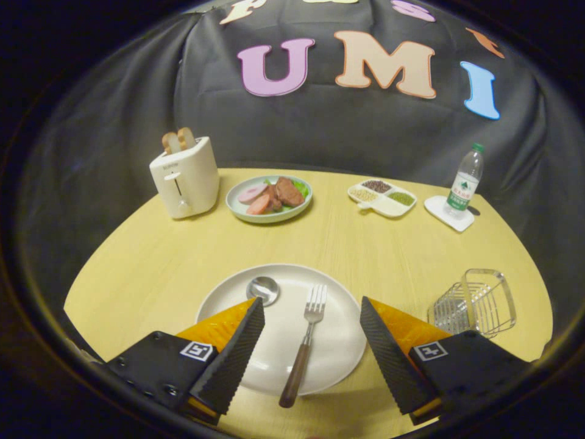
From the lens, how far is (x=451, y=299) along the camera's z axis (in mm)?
167

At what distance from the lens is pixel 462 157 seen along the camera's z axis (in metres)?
0.51

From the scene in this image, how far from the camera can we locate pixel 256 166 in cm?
80.1

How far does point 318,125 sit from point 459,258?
633mm

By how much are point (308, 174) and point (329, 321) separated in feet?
1.72

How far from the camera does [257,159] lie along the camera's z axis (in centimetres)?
77.8

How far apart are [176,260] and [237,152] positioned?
59.7 cm

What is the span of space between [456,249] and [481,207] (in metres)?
0.32

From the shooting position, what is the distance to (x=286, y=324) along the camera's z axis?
228mm

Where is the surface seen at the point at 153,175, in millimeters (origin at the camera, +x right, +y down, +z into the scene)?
(-326, -119, 369)

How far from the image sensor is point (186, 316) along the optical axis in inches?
9.51

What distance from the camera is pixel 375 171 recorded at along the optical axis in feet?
2.22

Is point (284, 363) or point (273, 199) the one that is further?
point (273, 199)

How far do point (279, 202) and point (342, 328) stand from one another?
33.2 cm

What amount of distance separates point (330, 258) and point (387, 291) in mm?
116

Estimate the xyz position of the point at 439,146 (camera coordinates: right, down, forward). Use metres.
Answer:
(0.514, -0.313, 0.528)

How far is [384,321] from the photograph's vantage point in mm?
95

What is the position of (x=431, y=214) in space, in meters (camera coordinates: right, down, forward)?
(0.347, -0.019, 0.414)

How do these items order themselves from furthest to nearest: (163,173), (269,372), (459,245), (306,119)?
(306,119) → (163,173) → (459,245) → (269,372)

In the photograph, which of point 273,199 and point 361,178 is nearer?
point 273,199

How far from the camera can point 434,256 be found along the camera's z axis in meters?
0.30

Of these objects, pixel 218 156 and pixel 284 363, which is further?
pixel 218 156

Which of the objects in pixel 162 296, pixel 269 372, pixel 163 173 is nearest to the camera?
pixel 269 372
